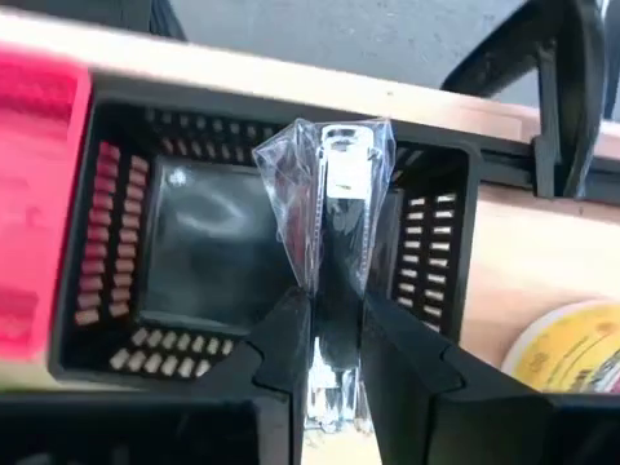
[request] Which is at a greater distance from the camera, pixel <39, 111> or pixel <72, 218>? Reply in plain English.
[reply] I think pixel <39, 111>.
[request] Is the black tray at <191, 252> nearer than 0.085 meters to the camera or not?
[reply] No.
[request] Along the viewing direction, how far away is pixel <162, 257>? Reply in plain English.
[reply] About 0.208 meters from the camera.
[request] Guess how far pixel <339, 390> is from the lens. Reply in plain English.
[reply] Roughly 0.103 meters from the viewpoint.
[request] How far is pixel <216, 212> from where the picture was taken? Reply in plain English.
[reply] The depth is 0.210 meters.
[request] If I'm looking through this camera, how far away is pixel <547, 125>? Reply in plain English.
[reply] The depth is 0.199 meters.
